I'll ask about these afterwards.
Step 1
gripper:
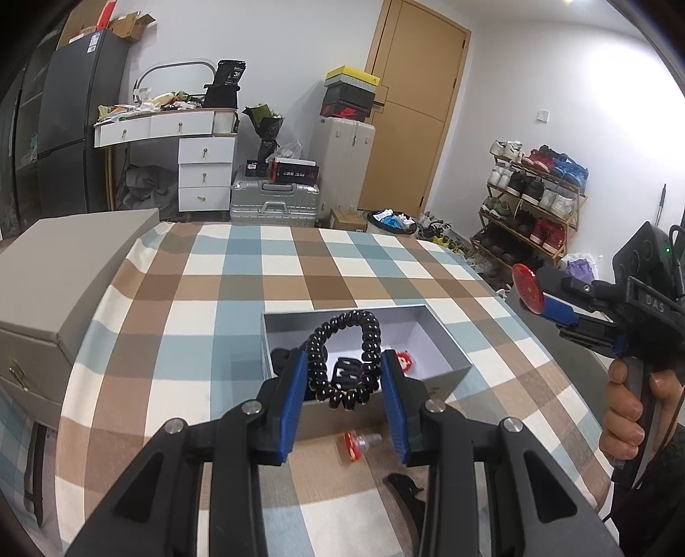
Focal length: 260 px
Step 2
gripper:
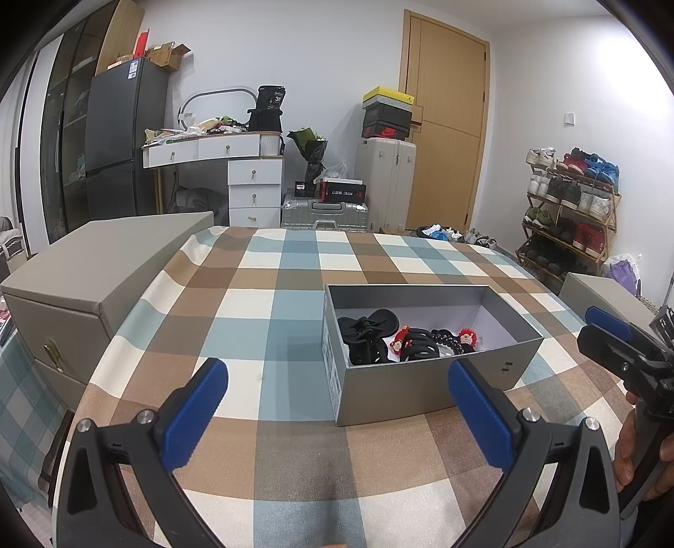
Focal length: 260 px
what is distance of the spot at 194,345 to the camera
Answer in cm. The camera is 21.9 cm from the spot at 194,345.
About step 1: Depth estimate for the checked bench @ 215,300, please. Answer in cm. Approximately 31.3 cm.
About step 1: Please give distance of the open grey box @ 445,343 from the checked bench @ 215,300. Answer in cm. Close to 28.2 cm.
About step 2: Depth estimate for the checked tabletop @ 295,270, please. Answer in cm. Looks like 37.9 cm.
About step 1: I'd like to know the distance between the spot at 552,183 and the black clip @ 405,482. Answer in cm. roughly 165.1 cm
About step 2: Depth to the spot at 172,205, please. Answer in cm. It's roughly 151.2 cm from the lens.
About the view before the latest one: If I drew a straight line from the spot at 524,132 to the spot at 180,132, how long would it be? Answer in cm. roughly 223.1 cm
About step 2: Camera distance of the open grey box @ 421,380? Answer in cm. Close to 15.4 cm.
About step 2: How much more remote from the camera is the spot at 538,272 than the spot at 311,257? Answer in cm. It's 89.3 cm deeper.
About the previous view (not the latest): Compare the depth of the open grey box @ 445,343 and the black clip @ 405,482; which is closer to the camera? The black clip, it seems.
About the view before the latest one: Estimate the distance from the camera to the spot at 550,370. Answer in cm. It's 32.8 cm away.
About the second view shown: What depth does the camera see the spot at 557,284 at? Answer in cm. It's 115.5 cm away.
